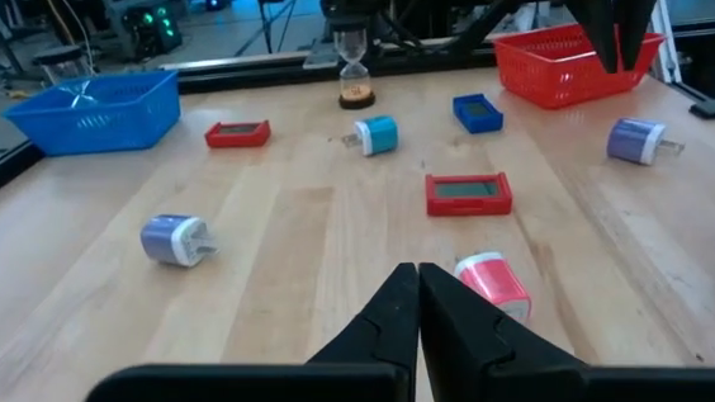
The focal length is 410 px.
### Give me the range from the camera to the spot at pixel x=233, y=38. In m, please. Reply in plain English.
3.843 m, roughly.

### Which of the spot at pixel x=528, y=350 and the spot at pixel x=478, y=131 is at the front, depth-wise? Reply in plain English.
Should be the spot at pixel x=528, y=350.

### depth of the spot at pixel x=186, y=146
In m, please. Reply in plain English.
It's about 0.463 m away.

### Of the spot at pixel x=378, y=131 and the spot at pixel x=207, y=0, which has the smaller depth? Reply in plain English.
The spot at pixel x=378, y=131, I think.

